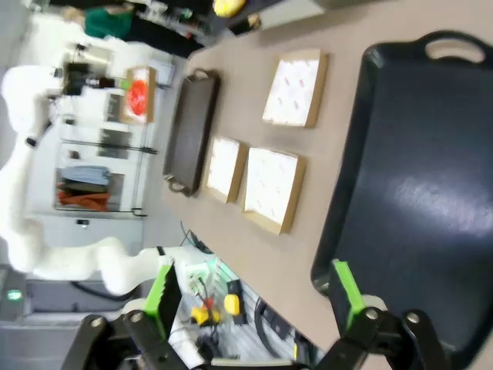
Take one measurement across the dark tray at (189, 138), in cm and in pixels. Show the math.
Real size: about 41.0 cm
Opposite edges: (178, 192), (203, 69)
Size in pixels = sqrt((203 - 178)^2 + (192 - 69)^2) = 126 px
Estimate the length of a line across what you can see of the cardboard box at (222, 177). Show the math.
Real size: about 14.6 cm
Opposite edges: (217, 198), (232, 140)
Size in pixels = sqrt((232 - 217)^2 + (198 - 140)^2) = 60 px
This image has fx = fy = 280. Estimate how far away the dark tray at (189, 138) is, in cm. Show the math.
Depth = focal length * real size / size in pixels = 280 * 41.0 / 126 = 91.1 cm
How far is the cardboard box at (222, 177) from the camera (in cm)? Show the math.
Depth = focal length * real size / size in pixels = 280 * 14.6 / 60 = 68.1 cm
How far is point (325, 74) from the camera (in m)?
0.45
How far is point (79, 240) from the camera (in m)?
3.60
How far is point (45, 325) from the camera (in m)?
2.73
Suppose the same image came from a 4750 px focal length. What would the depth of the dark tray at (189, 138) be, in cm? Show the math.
Depth = focal length * real size / size in pixels = 4750 * 41.0 / 126 = 1545.6 cm
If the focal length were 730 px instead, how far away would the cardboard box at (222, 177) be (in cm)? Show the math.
Depth = focal length * real size / size in pixels = 730 * 14.6 / 60 = 177.6 cm
